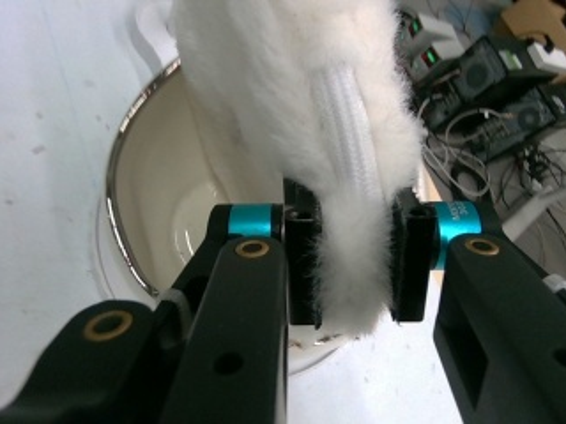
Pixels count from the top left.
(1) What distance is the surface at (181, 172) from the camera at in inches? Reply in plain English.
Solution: The surface at (181, 172) has a depth from the camera of 7.8 in.
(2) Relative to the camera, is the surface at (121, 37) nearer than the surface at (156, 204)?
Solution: no
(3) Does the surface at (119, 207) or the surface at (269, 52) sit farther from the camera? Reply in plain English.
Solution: Looking at the surface at (119, 207) and the surface at (269, 52), the one further back is the surface at (119, 207).
